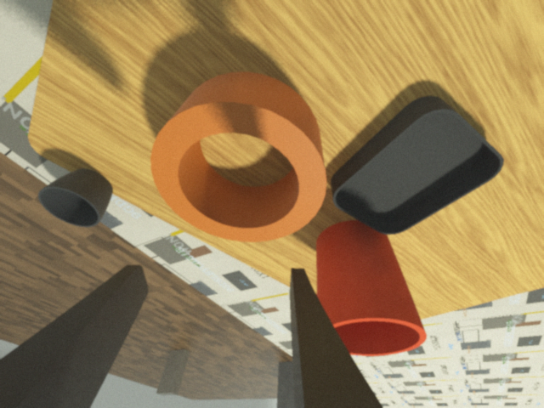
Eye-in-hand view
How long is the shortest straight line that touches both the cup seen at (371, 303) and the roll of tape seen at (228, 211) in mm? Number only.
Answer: 56
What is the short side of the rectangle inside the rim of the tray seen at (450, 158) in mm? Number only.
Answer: 74
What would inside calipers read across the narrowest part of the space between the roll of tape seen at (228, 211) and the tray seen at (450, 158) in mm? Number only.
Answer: 16
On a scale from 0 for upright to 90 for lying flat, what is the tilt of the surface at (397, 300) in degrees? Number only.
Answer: 2
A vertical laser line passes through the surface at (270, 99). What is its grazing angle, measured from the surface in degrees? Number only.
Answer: 0
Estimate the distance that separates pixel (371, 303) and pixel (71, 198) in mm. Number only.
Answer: 268
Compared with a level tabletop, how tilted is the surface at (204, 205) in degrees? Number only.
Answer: 90
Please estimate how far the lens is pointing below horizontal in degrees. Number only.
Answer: 46
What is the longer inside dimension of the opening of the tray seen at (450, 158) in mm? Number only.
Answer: 93
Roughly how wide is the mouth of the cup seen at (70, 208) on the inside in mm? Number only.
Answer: 43
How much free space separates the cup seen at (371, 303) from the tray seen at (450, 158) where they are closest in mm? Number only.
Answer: 7
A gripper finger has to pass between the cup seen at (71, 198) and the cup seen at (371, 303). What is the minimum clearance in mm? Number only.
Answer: 195
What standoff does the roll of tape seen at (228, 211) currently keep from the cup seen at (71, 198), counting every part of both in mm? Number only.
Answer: 76
